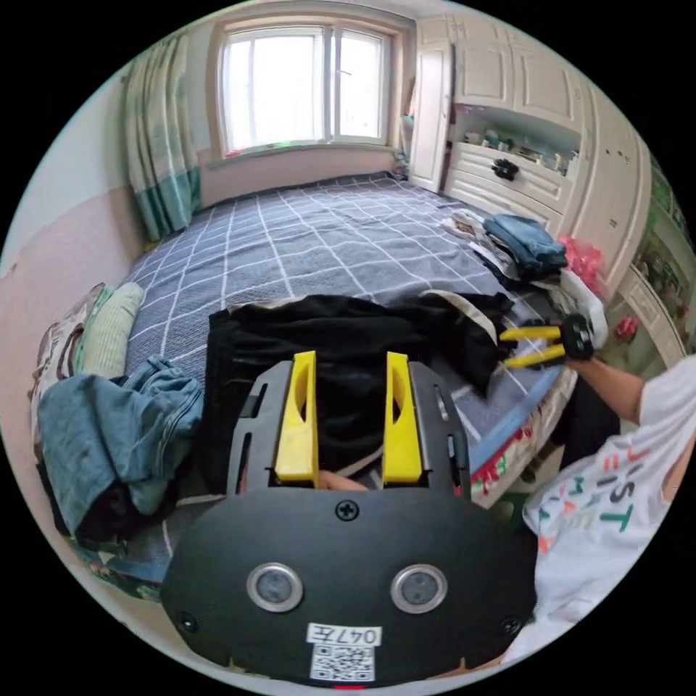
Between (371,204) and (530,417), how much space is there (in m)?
1.384

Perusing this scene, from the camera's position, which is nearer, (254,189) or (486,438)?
(486,438)

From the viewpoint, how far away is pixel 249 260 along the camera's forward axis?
63.1cm

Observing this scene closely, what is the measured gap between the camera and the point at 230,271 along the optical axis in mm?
594

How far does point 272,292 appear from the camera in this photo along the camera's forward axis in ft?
1.685

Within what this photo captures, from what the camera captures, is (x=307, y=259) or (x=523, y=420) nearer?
(x=523, y=420)

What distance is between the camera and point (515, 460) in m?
0.279

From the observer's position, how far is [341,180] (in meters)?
1.477

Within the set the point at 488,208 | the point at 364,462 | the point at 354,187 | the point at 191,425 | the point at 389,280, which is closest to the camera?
the point at 191,425

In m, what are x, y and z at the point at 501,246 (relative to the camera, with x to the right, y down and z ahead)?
(0.574, -0.411, 0.596)

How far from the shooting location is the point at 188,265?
25.60 inches

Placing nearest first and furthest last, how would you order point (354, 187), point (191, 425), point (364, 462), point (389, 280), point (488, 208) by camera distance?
point (191, 425) < point (364, 462) < point (389, 280) < point (488, 208) < point (354, 187)

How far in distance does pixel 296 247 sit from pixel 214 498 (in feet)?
2.510

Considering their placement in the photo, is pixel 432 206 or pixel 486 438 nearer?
pixel 486 438

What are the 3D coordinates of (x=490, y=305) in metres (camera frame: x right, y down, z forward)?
(0.405, -0.139, 0.508)

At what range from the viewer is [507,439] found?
0.962 feet

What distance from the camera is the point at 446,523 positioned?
0.135ft

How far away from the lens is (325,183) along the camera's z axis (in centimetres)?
144.7

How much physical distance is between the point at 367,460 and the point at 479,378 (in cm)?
26.2

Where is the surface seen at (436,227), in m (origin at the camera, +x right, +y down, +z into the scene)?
(0.446, -0.662, 0.902)

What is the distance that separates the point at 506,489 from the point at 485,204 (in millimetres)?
1716

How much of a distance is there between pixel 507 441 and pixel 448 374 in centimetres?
17.6

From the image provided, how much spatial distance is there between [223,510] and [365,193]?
1.833m
